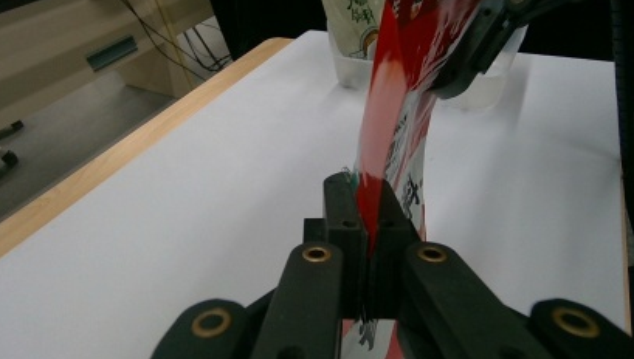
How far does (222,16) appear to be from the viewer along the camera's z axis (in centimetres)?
135.4

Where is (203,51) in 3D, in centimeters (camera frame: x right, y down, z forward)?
(-59.4, -67.2, 175.7)

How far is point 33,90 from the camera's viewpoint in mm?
1126

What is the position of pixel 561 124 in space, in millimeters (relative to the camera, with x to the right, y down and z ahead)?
(276, -62, 375)

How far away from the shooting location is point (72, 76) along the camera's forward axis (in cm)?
121.0

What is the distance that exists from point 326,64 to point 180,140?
10.22 inches

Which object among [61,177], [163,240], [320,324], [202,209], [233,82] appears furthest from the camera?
[61,177]

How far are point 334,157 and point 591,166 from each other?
255 millimetres

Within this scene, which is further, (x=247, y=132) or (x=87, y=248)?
(x=247, y=132)

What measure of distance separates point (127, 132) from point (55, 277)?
1.442 m

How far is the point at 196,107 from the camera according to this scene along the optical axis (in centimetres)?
52.6

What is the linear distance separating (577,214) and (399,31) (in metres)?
0.301

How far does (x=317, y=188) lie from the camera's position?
34.8 centimetres

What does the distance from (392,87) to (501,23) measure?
0.099m

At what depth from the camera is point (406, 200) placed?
0.544 ft

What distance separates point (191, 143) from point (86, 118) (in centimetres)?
163.3

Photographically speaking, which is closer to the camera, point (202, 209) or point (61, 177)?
point (202, 209)

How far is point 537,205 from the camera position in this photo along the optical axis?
0.301 m

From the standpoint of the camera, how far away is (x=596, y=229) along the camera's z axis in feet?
0.907

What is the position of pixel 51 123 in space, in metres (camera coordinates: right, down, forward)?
(-1.345, -0.287, 1.687)

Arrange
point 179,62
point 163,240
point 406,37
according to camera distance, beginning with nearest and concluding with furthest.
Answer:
1. point 406,37
2. point 163,240
3. point 179,62

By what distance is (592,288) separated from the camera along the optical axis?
0.796ft
